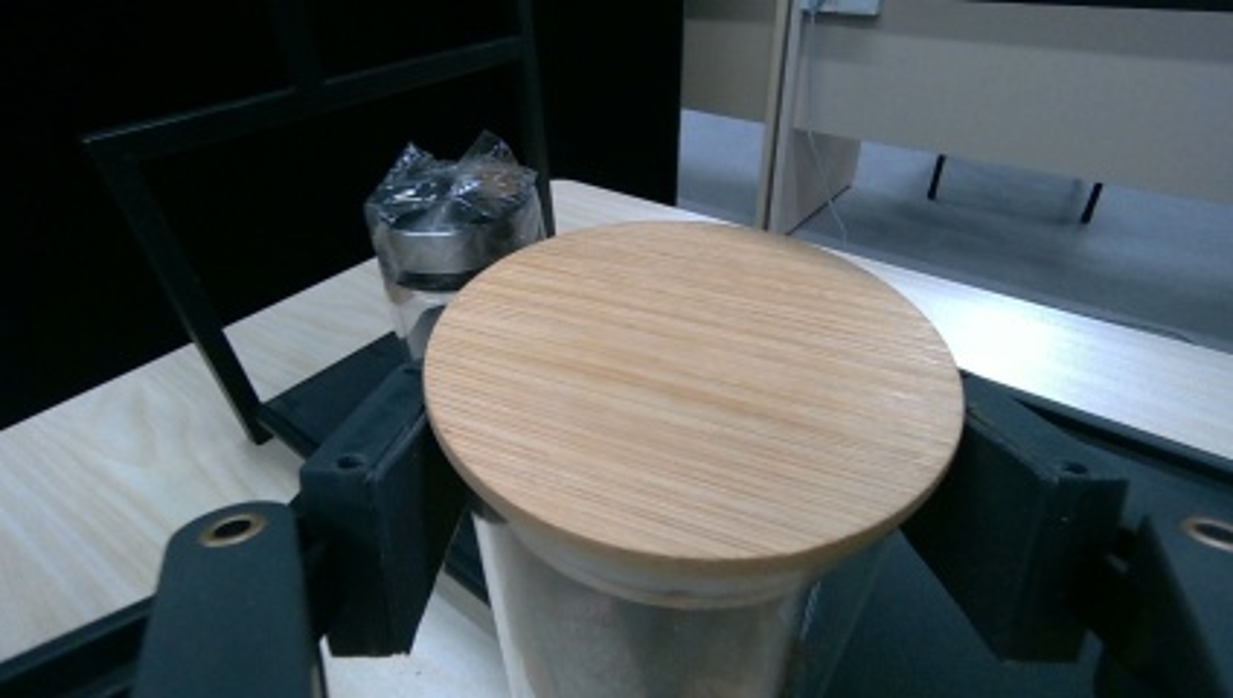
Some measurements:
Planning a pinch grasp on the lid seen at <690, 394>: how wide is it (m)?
approximately 0.052 m
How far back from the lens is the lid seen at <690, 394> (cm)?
approximately 6.5 cm
